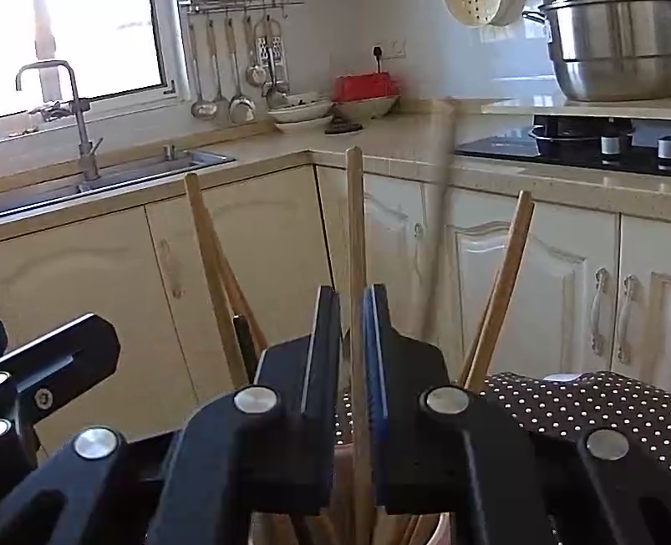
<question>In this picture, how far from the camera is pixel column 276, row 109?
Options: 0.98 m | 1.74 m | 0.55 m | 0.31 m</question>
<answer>1.74 m</answer>
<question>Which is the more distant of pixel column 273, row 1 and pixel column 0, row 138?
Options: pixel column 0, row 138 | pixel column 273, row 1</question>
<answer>pixel column 273, row 1</answer>
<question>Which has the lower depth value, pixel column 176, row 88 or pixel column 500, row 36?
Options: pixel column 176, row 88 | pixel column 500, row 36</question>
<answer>pixel column 500, row 36</answer>
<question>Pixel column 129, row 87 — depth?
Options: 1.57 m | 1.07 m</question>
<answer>1.57 m</answer>
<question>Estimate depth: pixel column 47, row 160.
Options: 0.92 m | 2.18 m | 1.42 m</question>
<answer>1.42 m</answer>
